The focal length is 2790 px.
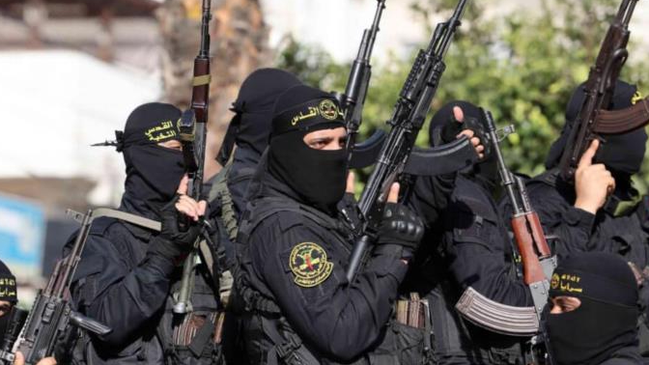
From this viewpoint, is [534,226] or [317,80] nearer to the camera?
[534,226]

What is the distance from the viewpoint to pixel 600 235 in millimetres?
11727

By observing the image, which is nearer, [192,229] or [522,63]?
[192,229]

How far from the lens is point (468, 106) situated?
11.7m

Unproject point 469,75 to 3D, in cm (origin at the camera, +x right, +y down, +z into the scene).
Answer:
(107, -78, 2048)

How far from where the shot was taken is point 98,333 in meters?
10.3

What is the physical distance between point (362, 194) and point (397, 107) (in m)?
0.59

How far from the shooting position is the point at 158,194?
11.2 metres

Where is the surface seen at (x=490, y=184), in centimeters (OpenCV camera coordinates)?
(70, 1, 1184)

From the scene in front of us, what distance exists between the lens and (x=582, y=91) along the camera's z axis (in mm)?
12037

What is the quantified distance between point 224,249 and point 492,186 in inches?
65.3

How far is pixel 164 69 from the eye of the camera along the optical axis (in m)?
18.3

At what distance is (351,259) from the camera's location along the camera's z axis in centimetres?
936

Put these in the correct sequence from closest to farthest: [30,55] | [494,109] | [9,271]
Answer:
1. [9,271]
2. [494,109]
3. [30,55]

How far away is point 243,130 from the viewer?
38.6 feet

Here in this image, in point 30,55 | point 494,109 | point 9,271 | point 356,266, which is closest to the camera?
point 356,266

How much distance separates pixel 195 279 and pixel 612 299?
3.09 meters

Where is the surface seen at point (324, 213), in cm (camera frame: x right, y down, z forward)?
(0, 11, 962)

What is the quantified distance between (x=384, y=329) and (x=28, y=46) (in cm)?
4071

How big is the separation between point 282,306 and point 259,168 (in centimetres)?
90

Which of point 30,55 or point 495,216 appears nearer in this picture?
point 495,216

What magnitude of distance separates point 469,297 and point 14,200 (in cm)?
3103

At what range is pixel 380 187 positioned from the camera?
33.1 feet
